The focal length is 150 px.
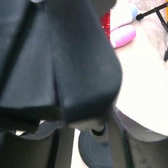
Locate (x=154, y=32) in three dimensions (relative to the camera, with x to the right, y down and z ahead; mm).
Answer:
(195, -143, 407)

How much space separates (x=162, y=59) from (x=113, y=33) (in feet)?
0.449

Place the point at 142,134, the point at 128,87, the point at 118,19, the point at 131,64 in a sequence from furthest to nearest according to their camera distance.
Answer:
1. the point at 118,19
2. the point at 131,64
3. the point at 128,87
4. the point at 142,134

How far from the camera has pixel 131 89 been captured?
0.342 meters

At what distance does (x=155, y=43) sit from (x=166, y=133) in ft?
0.755

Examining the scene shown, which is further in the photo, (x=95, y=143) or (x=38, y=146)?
(x=95, y=143)

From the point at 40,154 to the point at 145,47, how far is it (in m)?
0.394

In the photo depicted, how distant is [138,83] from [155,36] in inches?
6.08

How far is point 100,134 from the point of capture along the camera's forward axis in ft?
0.545

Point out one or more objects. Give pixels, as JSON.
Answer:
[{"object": "clip", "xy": [46, 59]}]

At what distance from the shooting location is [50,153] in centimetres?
7.0

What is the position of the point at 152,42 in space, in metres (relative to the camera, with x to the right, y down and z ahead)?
(0.182, -0.110, 0.393)

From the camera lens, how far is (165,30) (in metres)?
0.402

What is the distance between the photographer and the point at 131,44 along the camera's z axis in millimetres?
401

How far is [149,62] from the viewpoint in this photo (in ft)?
1.203

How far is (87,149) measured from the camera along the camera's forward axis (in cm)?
29.0

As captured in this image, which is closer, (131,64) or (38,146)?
(38,146)

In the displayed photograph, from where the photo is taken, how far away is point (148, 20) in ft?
1.411
